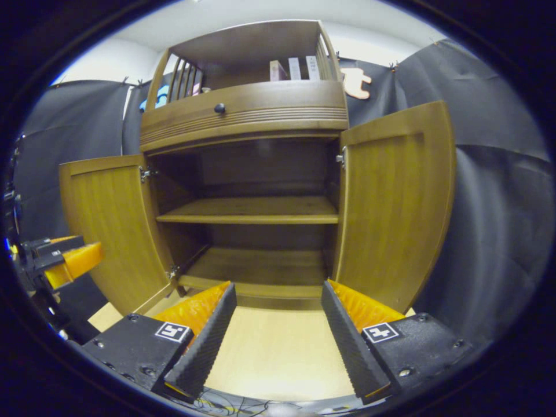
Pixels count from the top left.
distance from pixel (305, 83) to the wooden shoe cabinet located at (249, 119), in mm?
169 mm
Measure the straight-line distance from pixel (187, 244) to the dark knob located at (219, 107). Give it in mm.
571 mm
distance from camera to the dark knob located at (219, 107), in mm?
355 mm
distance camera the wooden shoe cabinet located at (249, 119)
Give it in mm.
375 mm
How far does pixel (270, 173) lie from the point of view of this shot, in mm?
698 mm
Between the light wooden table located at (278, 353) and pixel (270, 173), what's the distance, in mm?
701 mm
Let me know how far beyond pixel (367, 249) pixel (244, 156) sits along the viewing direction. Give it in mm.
394 mm
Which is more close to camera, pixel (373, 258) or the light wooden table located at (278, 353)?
pixel (373, 258)
